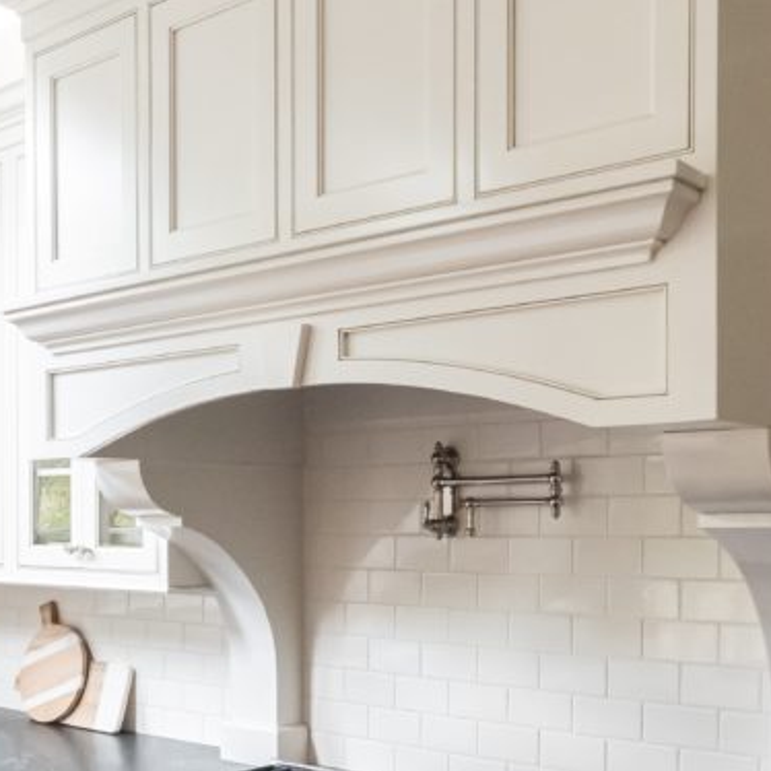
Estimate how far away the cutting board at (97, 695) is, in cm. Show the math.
Opposite edges: (111, 661), (93, 732)
Actual size ≈ 20.6 cm
Size in pixels = sqrt((111 - 93)^2 + (732 - 661)^2) = 73 px
Focal length ≈ 1180 px
Distance = focal length * actual size / size in pixels = 1180 * 20.6 / 73 = 333.0 cm
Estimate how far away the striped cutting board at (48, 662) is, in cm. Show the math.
Opposite edges: (70, 623), (32, 721)
Actual size ≈ 30.7 cm
Size in pixels = sqrt((70 - 32)^2 + (721 - 623)^2) = 105 px
Distance = focal length * actual size / size in pixels = 1180 * 30.7 / 105 = 345.0 cm
